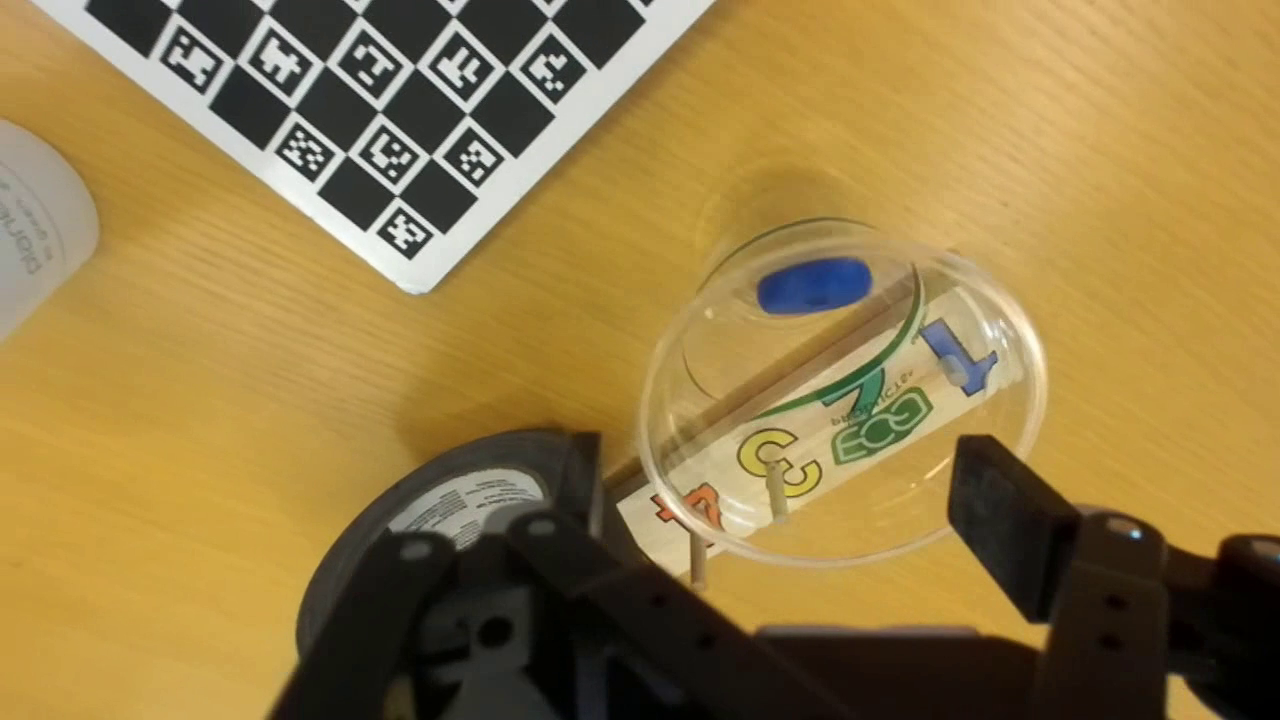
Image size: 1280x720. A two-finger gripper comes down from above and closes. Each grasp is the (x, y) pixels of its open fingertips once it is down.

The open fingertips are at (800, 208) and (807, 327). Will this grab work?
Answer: Yes

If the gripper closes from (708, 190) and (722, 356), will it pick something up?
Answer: No

